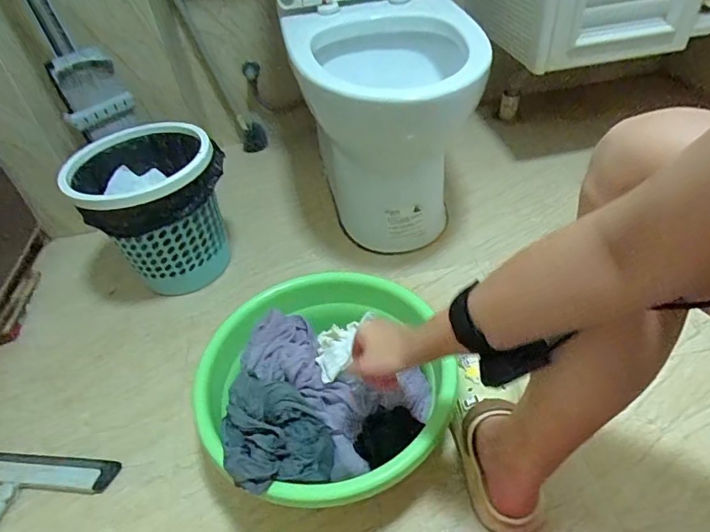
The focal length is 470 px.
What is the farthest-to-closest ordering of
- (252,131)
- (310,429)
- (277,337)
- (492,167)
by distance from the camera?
1. (252,131)
2. (492,167)
3. (277,337)
4. (310,429)

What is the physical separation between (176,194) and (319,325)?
0.332 meters

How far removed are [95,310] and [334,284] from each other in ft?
1.694

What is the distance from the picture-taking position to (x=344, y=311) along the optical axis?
803 millimetres

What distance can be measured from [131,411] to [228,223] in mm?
455

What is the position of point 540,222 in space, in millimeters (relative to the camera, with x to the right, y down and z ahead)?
(402, -94, 1010)

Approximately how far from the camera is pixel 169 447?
0.718 m

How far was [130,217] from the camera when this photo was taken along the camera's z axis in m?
0.793

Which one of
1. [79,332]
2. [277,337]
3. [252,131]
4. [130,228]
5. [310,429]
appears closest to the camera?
[310,429]

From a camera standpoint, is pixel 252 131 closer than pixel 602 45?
No

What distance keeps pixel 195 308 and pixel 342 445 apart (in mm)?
451

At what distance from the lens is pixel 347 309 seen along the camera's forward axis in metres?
0.803

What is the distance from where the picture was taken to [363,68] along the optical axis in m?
0.954

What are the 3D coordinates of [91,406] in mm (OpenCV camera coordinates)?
(-446, 239, 790)

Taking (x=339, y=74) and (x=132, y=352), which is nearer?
(x=132, y=352)

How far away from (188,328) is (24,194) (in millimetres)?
510

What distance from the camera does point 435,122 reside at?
2.431ft

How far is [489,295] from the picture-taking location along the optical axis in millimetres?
408

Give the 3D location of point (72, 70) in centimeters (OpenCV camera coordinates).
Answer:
(-55.1, -38.3, 91.0)

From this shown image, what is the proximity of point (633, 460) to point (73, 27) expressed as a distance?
1198mm

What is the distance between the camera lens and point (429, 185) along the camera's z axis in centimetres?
89.0

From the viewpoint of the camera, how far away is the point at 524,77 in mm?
1266

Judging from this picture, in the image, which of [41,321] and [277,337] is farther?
[41,321]
